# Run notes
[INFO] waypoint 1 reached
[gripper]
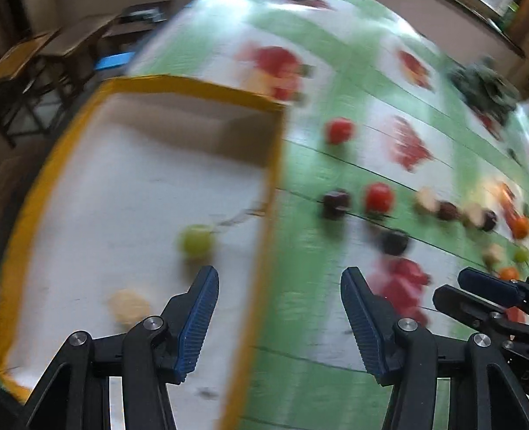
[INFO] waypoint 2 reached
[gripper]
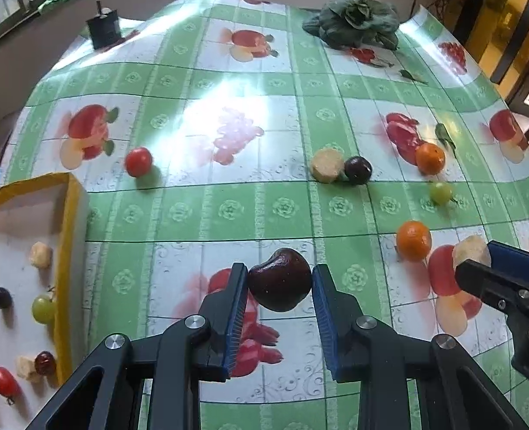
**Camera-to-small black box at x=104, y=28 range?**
about 30.7 cm

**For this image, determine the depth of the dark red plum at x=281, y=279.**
about 11.0 cm

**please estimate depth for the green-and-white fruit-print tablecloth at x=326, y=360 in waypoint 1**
about 18.6 cm

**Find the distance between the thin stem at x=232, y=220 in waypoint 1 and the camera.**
about 21.8 cm

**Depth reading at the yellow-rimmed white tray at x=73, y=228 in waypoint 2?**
about 20.0 cm

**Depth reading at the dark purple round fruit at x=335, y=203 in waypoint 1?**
about 22.3 cm

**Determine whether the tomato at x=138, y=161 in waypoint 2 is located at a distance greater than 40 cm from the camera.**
no

